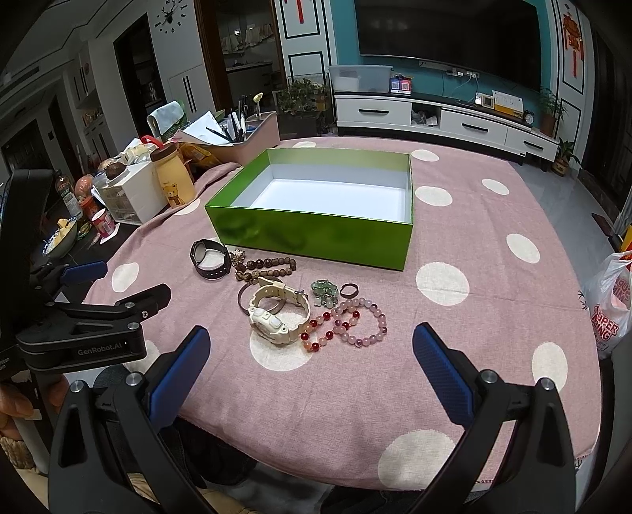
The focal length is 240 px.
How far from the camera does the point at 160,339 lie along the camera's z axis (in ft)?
0.831

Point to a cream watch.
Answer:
(277, 312)

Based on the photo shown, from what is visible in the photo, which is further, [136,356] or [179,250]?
[179,250]

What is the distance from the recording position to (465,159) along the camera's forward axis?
1.657 feet

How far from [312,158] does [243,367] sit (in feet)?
1.210

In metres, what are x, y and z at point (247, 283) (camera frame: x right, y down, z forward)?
(-0.084, 0.034, 0.304)

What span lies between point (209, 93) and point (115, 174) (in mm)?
2493

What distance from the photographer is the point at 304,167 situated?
45.1cm

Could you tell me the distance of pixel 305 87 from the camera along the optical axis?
1692 mm

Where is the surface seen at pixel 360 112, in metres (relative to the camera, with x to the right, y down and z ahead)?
(0.374, -1.129, 1.646)

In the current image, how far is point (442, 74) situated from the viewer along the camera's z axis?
1.387 meters

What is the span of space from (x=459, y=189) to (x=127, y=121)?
4.116 meters

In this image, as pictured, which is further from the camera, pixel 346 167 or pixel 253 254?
pixel 346 167

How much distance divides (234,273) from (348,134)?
1906 mm

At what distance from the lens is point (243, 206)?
1.338 feet

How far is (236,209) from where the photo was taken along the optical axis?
299mm

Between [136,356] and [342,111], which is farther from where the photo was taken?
[342,111]

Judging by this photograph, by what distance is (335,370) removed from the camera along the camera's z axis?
21.7 cm
